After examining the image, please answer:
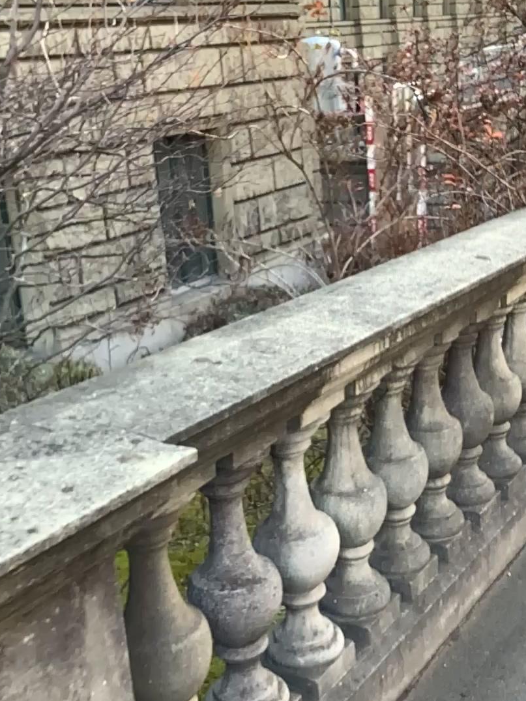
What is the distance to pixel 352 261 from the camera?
13.5 feet

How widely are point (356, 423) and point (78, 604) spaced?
48.5 inches

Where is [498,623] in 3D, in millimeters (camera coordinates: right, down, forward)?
(687, 793, 3049)

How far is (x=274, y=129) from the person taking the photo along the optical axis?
3.26 meters

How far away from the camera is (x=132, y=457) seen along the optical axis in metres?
1.59

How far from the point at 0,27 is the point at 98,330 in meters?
0.72

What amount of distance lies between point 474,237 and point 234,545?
1558 millimetres

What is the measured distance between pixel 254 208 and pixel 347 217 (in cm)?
112

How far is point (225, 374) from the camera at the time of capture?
196 centimetres

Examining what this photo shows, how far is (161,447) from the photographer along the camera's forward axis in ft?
5.40

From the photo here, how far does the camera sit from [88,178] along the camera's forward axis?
2.29 metres

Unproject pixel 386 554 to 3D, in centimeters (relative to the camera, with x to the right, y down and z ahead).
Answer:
(33, 54, 278)

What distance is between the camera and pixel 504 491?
11.4 feet

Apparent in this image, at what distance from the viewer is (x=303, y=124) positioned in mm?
3348

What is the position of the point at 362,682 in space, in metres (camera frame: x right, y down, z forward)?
(0.24, 0.81, 2.59)

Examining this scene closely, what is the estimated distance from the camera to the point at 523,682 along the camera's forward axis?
109 inches
